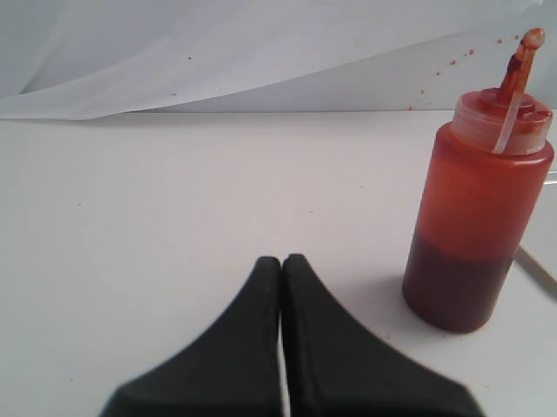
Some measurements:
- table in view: yes
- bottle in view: yes
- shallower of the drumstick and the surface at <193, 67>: not in frame
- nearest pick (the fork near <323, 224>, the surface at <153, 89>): can't see any fork
